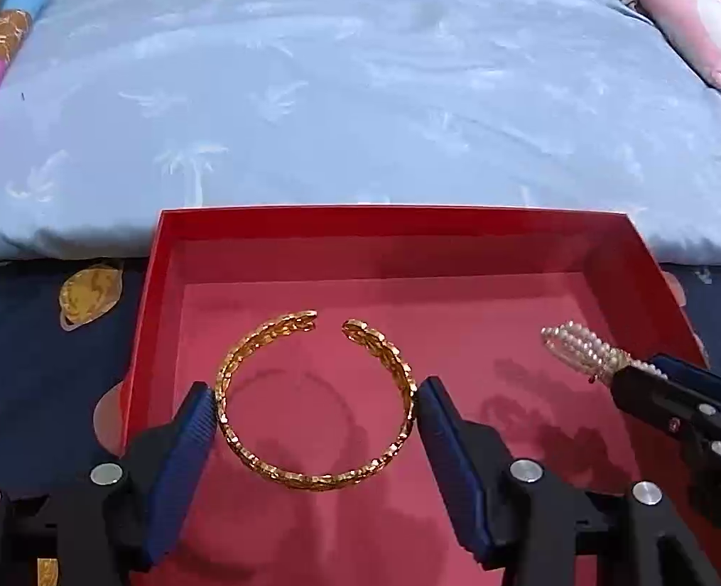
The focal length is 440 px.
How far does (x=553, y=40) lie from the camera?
0.439 metres

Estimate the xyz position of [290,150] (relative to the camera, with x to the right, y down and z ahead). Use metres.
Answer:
(-0.036, -0.076, 0.222)

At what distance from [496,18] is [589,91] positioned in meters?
0.176

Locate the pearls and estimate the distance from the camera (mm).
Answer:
(576,347), 165 mm

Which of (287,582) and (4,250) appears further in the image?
(4,250)

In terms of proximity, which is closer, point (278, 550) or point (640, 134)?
point (278, 550)

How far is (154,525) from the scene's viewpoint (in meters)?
0.062

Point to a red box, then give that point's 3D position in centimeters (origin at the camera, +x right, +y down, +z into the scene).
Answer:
(170,239), at (-8.0, -2.3, 17.1)

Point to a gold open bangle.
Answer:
(312, 482)

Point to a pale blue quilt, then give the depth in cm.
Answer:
(349,81), 27.4 cm

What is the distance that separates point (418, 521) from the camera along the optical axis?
0.155 metres

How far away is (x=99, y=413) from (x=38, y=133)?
0.590ft

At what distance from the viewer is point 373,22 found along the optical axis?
0.355 m

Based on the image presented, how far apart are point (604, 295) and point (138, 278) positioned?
0.257 metres

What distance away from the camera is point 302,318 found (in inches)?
5.68

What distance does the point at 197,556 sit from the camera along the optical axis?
132mm

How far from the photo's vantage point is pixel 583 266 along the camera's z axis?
239 mm

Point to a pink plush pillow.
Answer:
[719, 39]

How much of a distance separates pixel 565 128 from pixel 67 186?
333 millimetres

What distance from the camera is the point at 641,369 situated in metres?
0.145

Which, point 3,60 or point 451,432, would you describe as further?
point 3,60

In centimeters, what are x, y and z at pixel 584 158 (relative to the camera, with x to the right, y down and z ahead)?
(15.9, -9.0, 26.6)
